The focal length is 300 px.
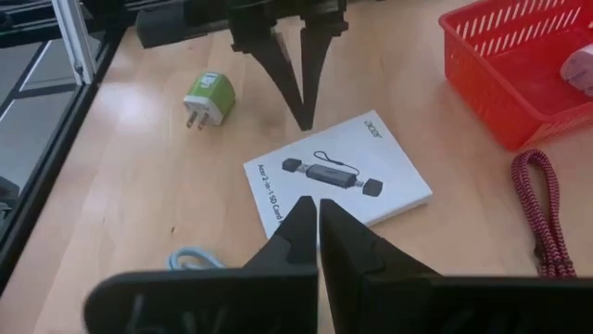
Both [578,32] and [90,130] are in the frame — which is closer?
[578,32]

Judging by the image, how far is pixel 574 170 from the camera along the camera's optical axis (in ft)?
0.68

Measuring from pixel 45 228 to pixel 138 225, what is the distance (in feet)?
0.31

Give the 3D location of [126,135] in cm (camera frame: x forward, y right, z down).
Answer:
(31.2, -17.5, -3.1)

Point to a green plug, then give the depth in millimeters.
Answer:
(208,97), 269 millimeters

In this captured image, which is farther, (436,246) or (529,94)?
(529,94)

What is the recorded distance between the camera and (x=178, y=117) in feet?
1.02

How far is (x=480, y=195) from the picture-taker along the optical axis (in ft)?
0.69

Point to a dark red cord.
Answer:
(543, 213)

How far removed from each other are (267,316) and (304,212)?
2.06 inches

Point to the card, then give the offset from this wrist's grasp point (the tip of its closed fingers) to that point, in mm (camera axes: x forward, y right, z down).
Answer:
(338, 181), offset (111, 20, -7)

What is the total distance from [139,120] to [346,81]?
218 mm

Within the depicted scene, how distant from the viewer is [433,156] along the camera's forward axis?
0.23 m

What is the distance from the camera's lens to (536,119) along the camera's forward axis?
0.17 m

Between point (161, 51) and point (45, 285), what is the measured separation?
0.28 meters

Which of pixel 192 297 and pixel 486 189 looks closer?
pixel 192 297

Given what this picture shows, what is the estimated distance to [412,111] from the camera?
0.849 feet

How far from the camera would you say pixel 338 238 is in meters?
0.08

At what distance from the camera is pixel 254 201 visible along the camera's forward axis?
24.4 cm

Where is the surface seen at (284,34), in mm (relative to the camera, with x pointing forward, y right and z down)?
(343, -13, -148)
